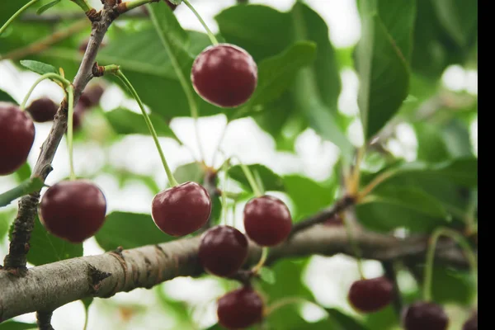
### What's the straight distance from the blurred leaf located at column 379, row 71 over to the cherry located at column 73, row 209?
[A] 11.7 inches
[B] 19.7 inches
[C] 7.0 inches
[C] 7.0 inches

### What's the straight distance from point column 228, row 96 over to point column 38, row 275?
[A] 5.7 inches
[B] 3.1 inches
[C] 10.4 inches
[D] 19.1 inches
[B] 3.1 inches

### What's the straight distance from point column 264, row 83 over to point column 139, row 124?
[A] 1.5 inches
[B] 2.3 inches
[B] 2.3 inches

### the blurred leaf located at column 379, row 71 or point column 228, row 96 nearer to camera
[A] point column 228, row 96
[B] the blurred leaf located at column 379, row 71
[A] point column 228, row 96

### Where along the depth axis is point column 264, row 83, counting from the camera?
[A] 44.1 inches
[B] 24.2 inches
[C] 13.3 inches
[C] 13.3 inches

